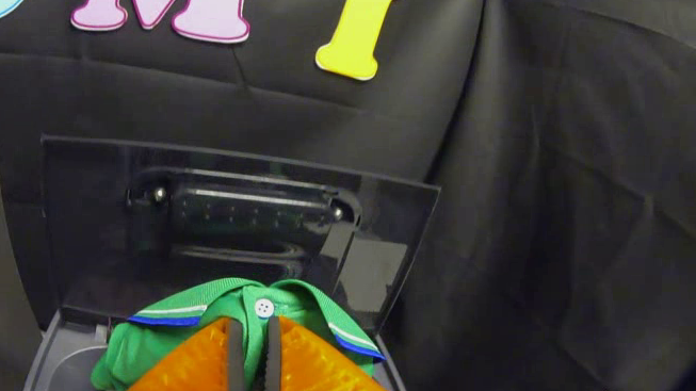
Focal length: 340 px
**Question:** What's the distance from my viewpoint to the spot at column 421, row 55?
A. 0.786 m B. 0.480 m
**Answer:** A

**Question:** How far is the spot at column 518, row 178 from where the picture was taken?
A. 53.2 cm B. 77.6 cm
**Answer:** B

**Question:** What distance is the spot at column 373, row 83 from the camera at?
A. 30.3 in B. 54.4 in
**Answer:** A

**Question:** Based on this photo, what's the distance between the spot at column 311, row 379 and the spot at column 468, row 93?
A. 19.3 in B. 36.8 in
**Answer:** B

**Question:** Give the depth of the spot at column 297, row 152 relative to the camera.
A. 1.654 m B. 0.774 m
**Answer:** B

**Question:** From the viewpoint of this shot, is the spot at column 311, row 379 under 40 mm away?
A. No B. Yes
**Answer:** A

